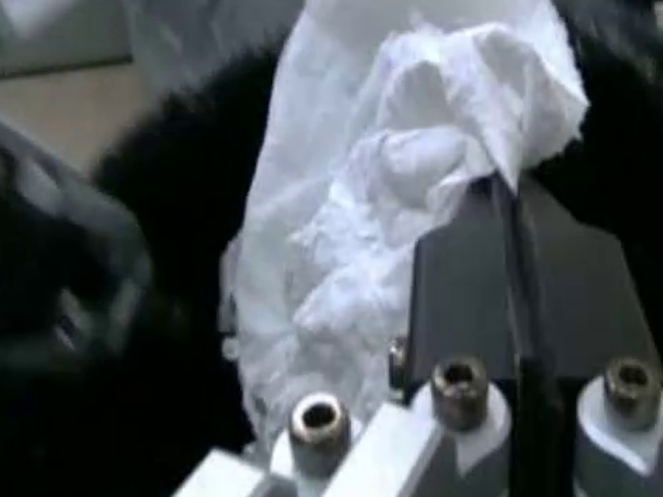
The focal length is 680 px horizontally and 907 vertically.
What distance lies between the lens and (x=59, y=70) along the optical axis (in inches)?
79.41

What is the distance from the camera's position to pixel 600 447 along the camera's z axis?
0.084 metres

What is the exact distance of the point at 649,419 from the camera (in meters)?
0.084

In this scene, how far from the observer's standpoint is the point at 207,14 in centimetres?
99.7

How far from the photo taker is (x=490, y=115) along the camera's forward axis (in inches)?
4.89
